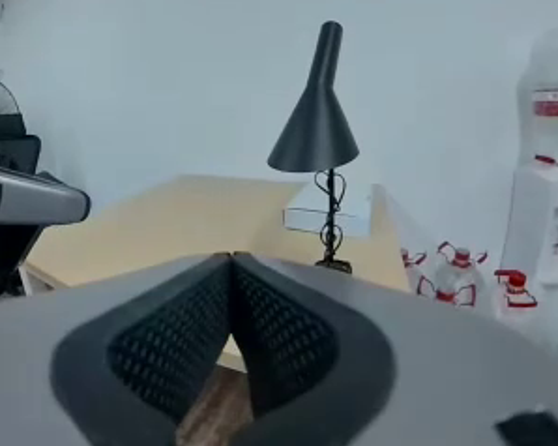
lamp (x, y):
(317, 137)
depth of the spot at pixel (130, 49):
1336 millimetres
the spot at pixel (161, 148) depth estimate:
1509 millimetres
